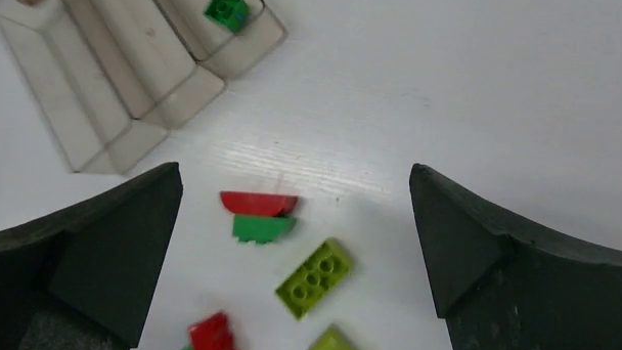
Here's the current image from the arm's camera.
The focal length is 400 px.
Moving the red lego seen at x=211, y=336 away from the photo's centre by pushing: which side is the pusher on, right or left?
right
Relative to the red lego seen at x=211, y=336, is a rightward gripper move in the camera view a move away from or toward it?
away from
